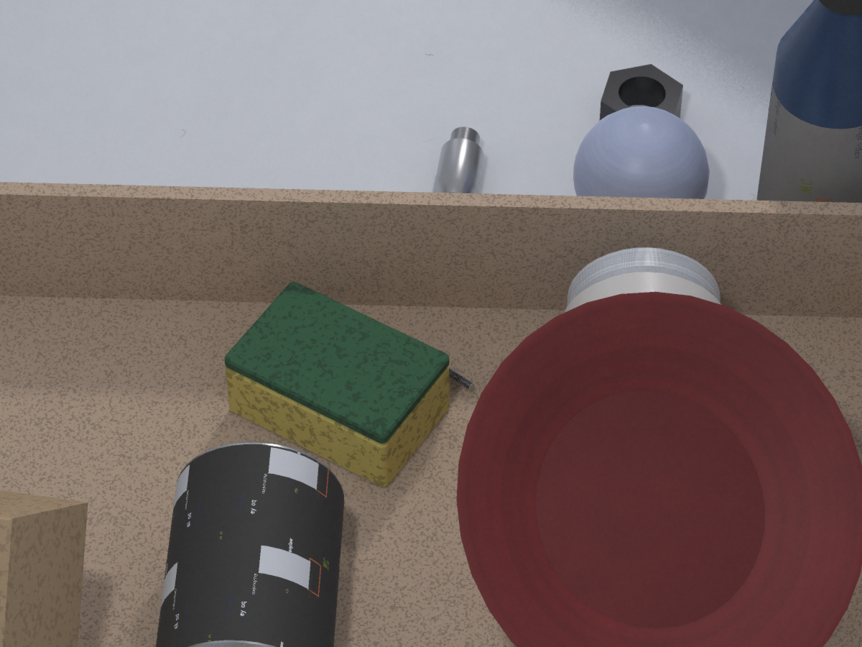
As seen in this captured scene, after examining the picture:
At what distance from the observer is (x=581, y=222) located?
1.20 m

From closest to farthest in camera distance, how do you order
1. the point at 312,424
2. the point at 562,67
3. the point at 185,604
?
the point at 185,604 → the point at 312,424 → the point at 562,67

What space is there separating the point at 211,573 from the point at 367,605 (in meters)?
0.10

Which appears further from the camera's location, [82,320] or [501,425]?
[82,320]

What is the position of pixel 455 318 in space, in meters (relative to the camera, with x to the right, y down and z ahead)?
(0.012, -0.002, 1.247)

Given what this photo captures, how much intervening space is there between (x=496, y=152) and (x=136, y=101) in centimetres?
19.2

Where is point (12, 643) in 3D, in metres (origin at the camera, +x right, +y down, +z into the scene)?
(-0.164, 0.125, 1.008)

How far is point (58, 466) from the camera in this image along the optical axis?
1.19 m

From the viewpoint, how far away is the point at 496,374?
1.08m

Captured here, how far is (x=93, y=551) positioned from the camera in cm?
115.8

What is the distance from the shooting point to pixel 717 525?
3.626 ft

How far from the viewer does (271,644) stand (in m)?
1.04

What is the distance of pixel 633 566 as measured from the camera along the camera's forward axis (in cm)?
109.3

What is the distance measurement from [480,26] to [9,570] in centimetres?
50.0

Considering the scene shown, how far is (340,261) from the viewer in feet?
4.03

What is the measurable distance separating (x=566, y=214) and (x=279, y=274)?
0.471 feet

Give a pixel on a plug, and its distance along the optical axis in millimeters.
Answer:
(460, 163), 1289 millimeters

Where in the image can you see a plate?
(660, 484)

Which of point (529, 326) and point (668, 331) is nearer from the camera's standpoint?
point (668, 331)
